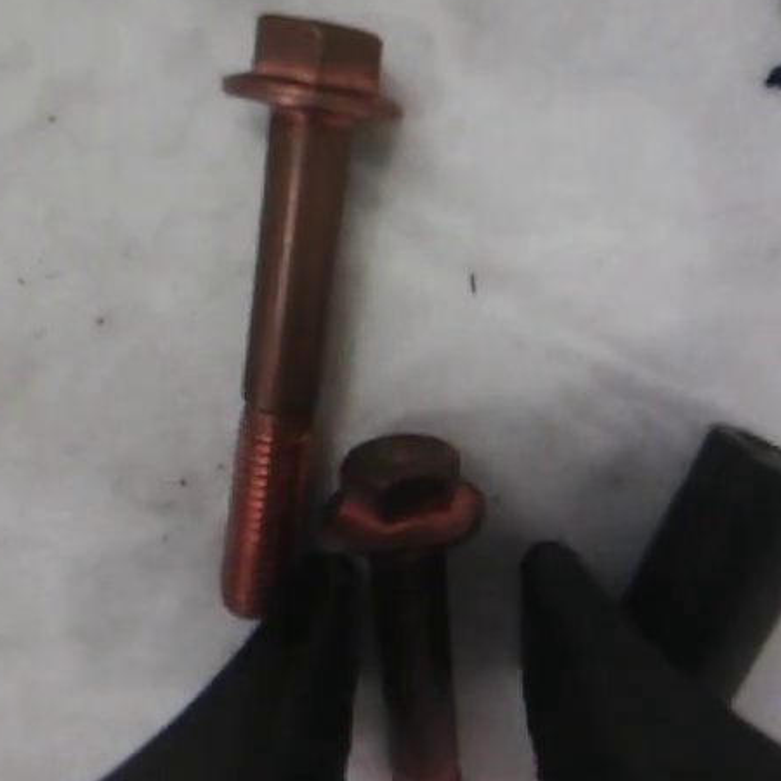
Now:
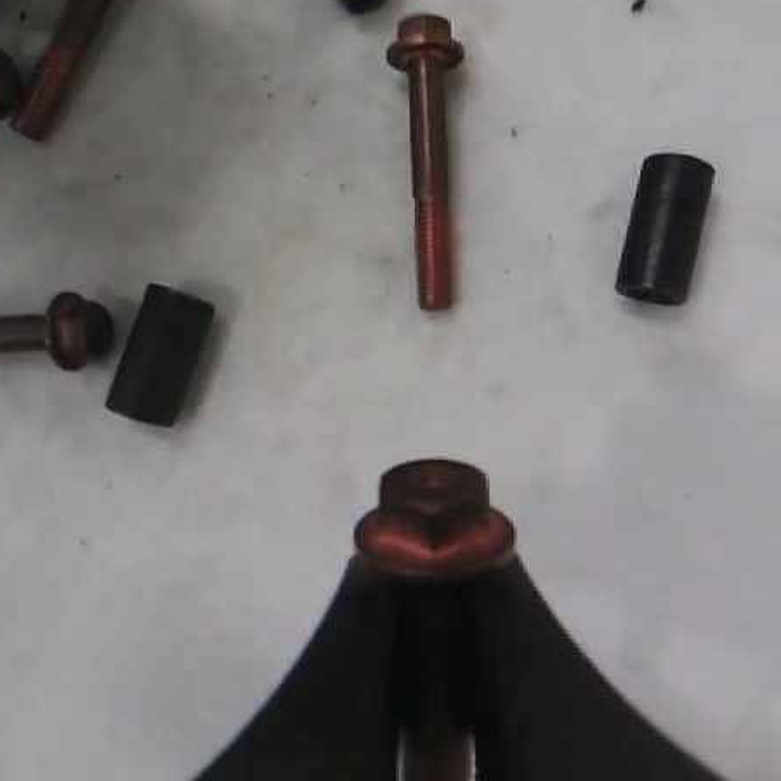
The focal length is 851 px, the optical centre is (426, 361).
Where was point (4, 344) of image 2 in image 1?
out of view
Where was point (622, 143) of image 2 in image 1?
[673, 353]
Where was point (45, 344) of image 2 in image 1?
out of view
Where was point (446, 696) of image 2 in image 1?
on the gripper
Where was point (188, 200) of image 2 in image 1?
out of view
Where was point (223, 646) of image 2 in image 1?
out of view
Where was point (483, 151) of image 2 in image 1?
[404, 309]
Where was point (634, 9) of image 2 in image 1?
[772, 79]
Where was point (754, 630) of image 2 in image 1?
out of view
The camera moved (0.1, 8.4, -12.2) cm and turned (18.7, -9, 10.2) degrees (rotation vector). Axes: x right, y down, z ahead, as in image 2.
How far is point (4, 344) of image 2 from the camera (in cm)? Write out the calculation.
In image 1: out of view, so can't triangulate
Depth ≈ 23.0 cm
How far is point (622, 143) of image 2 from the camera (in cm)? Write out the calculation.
In image 1: (673, 353)
Lens distortion: small
Without the rotation = (673, 353) rotated by (-18.7, 9, -10.2) degrees = (862, 585)
Disparity in y = 585 - 143 = 442 px
Pixels from centre = 585 - 361 = 224 px
Depth = (focal length * move down - pixels from centre * move ahead) / disparity = (851 * 8.4 - 224 * (-12.2)) / 442 = (7148.4 - (-2732.8)) / 442 = 9881.2 / 442 = 22.4 cm
